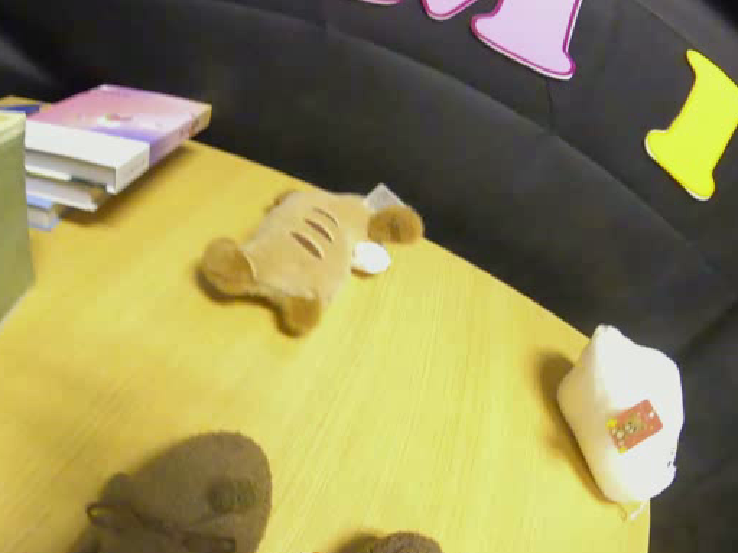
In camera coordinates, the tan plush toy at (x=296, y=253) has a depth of 15.6 in.
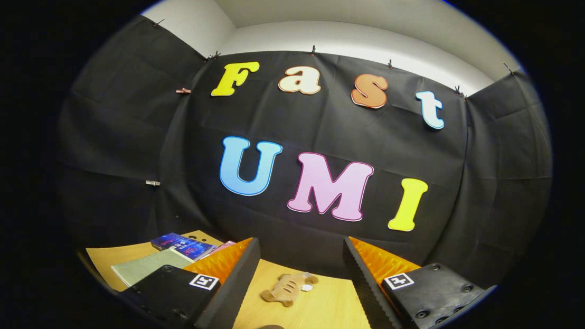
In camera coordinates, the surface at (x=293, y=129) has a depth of 33.3 in.
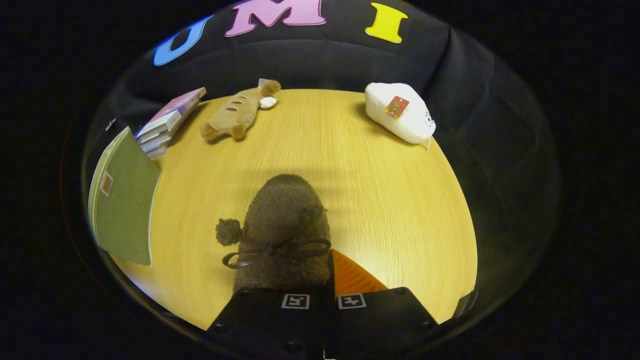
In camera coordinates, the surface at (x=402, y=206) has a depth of 10.0 in.
